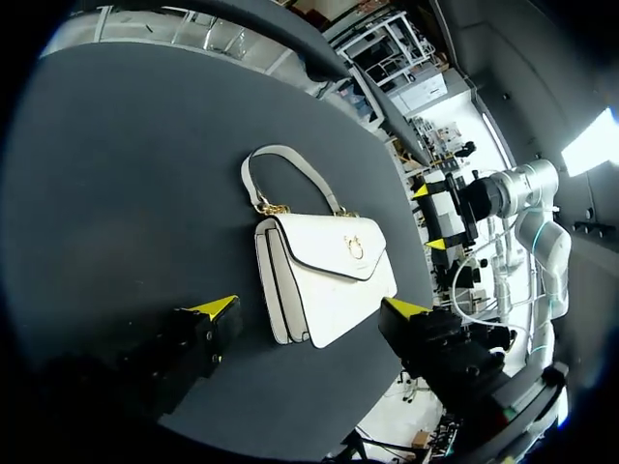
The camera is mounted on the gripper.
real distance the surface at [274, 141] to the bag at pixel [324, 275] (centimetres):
21.1
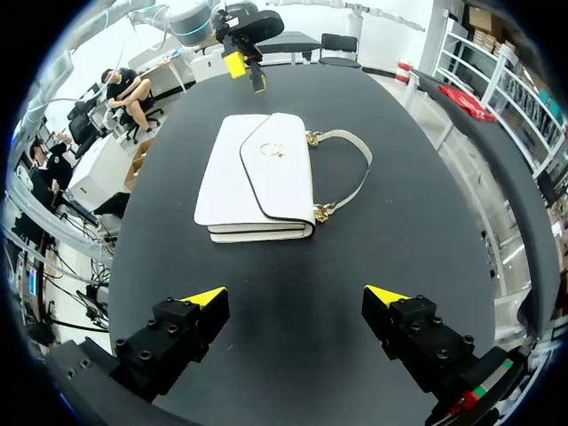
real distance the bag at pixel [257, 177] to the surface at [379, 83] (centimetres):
63.0
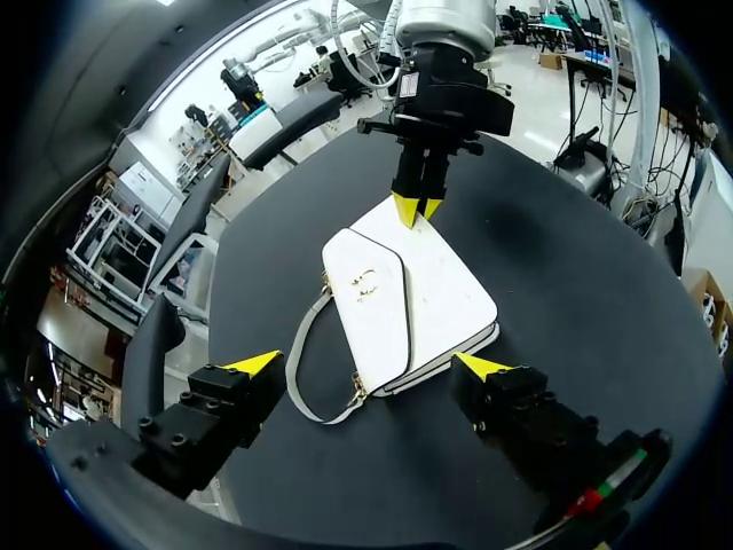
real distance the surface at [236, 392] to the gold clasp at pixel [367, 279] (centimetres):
18.8
